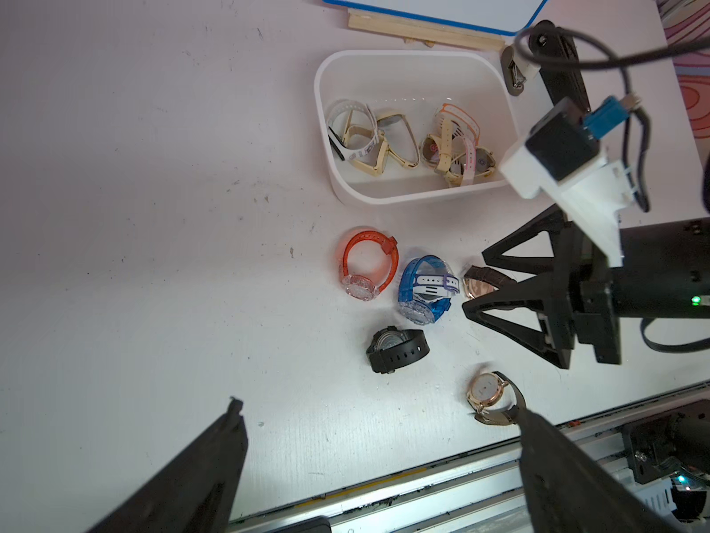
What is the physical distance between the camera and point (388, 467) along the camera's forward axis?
12.74 inches

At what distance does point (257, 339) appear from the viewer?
0.316m

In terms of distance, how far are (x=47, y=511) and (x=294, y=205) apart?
1.050 feet

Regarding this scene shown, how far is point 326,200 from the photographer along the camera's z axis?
0.354 meters

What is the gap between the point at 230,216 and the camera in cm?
33.0

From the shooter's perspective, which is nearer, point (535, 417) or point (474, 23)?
point (535, 417)

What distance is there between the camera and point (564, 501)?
0.070 metres

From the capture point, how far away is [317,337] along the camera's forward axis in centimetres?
32.9

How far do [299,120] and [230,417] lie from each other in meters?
0.341

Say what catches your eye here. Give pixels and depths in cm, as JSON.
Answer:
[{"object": "white table", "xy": [135, 231], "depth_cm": 31.0}, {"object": "storage box", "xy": [388, 199], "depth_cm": 31.0}, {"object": "blue watch", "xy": [423, 289], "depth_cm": 32.9}]

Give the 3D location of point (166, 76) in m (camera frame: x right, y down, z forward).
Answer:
(-0.204, -0.195, 0.340)

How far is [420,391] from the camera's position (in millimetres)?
343

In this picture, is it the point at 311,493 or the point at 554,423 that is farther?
the point at 554,423

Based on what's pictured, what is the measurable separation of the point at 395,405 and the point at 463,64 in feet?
1.299

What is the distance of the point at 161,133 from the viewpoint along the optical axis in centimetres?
32.9

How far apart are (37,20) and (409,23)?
15.82 inches

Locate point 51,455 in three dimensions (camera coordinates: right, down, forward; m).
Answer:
(-0.252, 0.147, 0.272)

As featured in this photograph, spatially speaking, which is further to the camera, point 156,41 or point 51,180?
point 156,41
